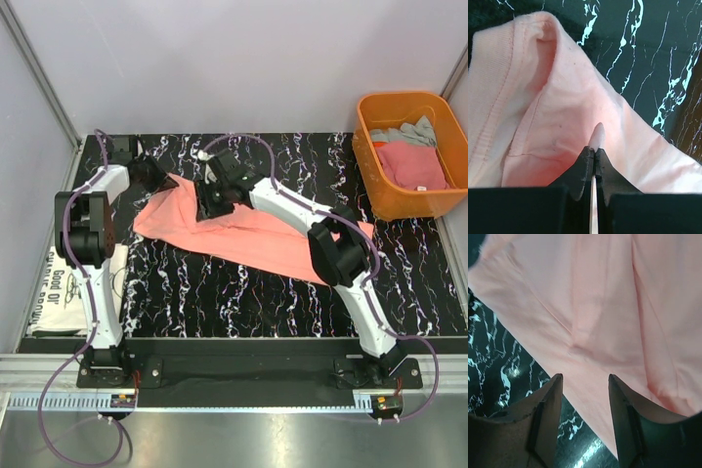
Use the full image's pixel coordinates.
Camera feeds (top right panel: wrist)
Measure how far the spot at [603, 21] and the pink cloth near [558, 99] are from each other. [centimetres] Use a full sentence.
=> A straight line from the spot at [603, 21] to the pink cloth near [558, 99] would be 7.2 cm long.
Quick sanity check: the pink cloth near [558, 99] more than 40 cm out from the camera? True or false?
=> False
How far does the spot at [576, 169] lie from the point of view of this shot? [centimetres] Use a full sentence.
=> Looking through the camera, the spot at [576, 169] is about 10.1 cm away.
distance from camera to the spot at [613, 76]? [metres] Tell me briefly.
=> The spot at [613, 76] is at a depth of 0.198 m.
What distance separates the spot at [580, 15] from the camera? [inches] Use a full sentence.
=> The spot at [580, 15] lies at roughly 6.2 in from the camera.
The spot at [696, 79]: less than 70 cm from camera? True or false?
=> True
